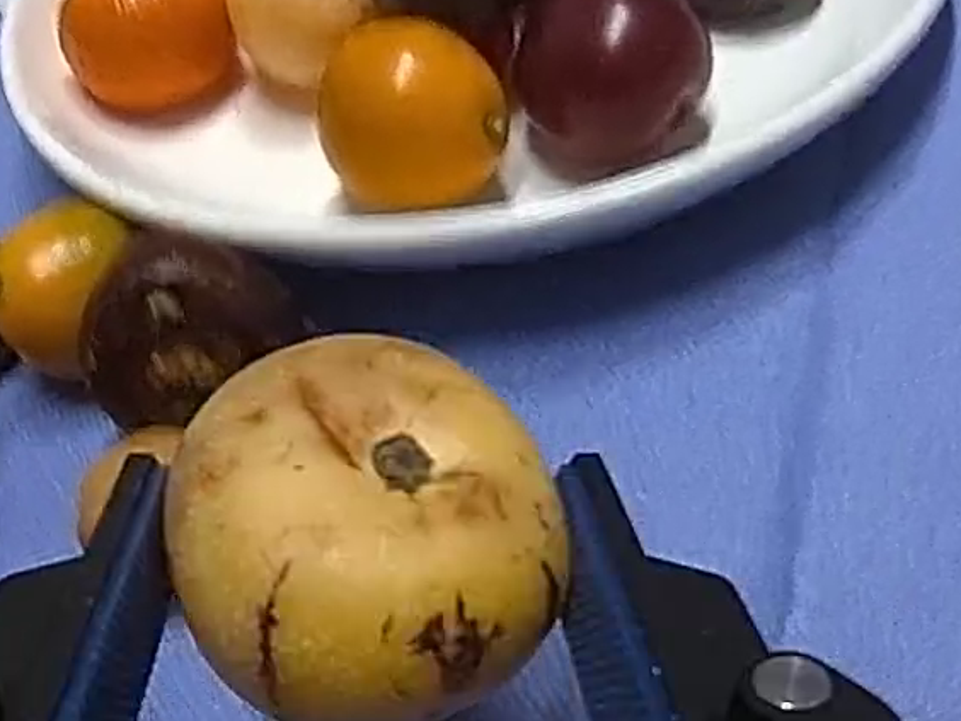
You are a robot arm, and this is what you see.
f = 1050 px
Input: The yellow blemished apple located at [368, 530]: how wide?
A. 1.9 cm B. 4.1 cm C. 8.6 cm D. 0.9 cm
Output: B
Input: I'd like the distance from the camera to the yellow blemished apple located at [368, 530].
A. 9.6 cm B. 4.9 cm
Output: A
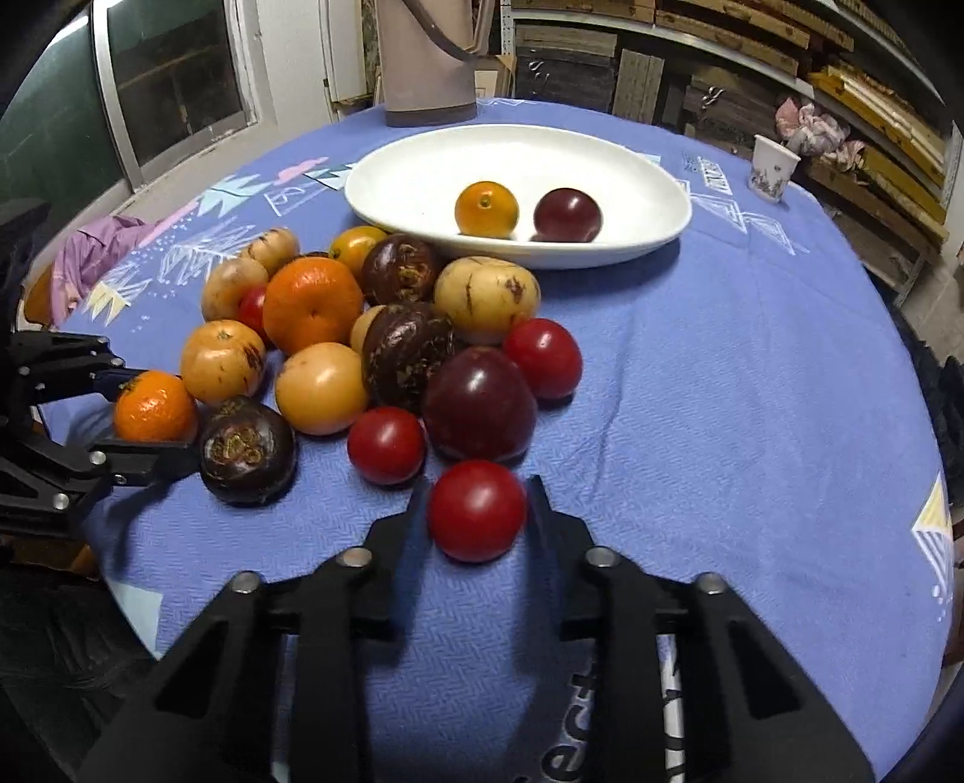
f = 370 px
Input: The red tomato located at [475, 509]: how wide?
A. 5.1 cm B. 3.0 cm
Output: B
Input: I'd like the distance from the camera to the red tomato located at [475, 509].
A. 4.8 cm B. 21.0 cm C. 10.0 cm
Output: C
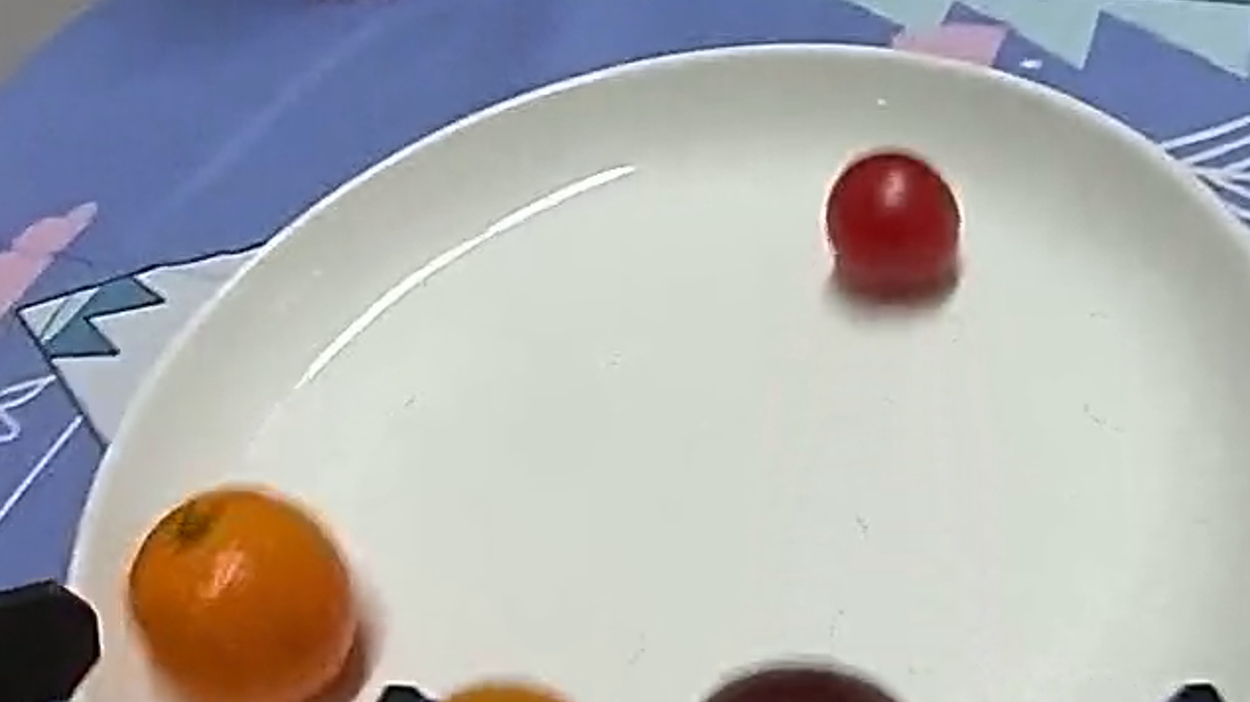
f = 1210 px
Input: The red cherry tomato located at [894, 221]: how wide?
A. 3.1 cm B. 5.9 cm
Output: A
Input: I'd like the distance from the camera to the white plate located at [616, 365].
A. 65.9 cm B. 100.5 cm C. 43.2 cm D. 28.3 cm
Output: D
